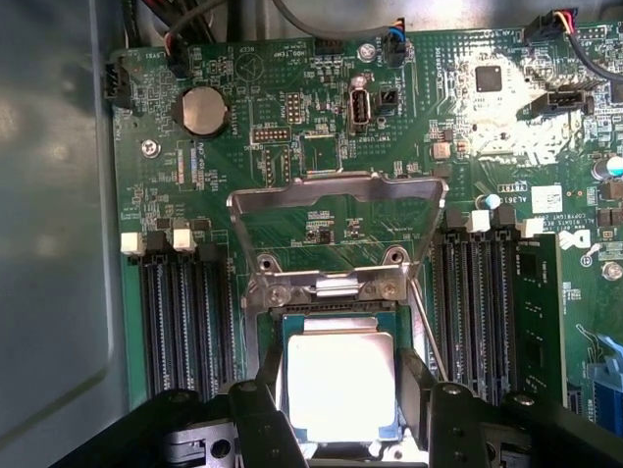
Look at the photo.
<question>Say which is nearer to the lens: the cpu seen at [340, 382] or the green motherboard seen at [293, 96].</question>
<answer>The cpu is closer.</answer>
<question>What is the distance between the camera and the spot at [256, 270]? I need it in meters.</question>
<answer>The camera is 0.164 meters from the spot at [256, 270].</answer>
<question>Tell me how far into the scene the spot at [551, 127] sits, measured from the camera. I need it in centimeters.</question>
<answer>That's 16.6 centimeters.</answer>
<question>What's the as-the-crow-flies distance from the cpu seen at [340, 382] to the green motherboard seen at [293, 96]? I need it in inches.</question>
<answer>Around 4.6 inches, point to point.</answer>
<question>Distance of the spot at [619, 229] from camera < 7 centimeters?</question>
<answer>no</answer>
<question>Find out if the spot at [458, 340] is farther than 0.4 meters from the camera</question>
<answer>no</answer>
